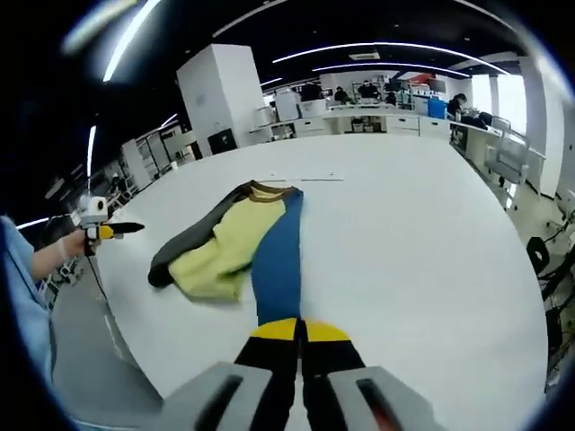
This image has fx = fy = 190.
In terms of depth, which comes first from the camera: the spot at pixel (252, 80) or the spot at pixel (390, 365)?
The spot at pixel (390, 365), by the look of it.
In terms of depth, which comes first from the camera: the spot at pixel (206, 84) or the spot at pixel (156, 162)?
The spot at pixel (206, 84), by the look of it.
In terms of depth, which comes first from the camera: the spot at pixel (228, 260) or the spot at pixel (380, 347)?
The spot at pixel (380, 347), by the look of it.
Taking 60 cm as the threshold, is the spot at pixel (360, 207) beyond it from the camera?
no
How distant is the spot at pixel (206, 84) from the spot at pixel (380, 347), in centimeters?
Somewhere around 333.7 cm.
